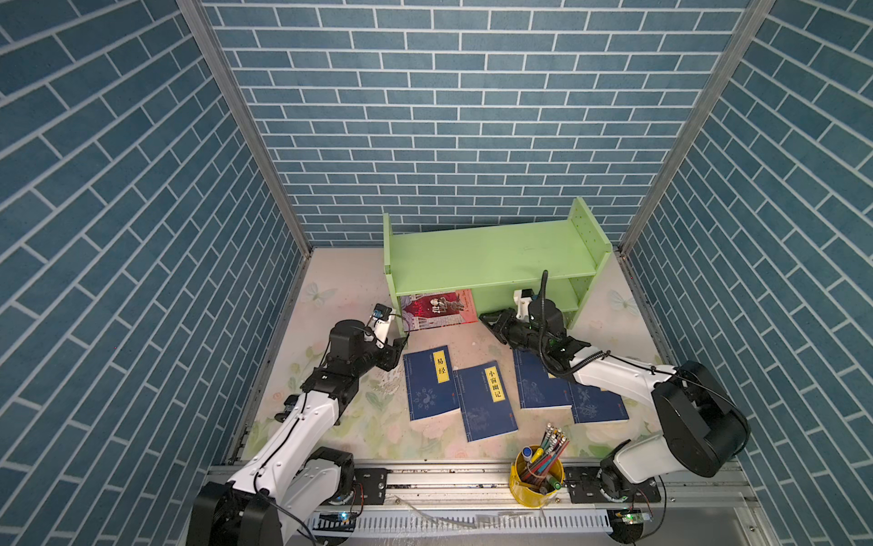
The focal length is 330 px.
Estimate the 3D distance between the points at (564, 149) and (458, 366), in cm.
70.6
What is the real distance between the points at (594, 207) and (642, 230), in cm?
20.3
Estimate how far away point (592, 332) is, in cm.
102.0
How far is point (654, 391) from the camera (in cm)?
47.3
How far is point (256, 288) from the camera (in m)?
0.974
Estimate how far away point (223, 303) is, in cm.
83.1
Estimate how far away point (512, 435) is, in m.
0.828
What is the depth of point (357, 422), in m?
0.852
